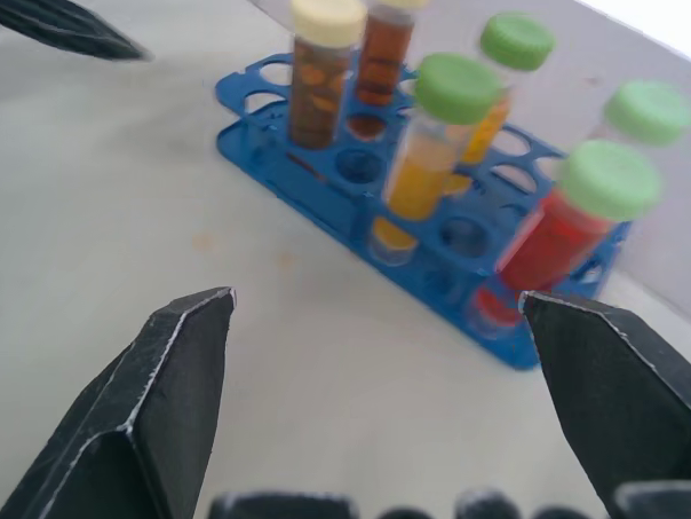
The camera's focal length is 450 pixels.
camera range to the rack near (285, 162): 28 cm
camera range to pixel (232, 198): 29 cm
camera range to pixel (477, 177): 27 cm
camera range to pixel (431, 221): 24 cm
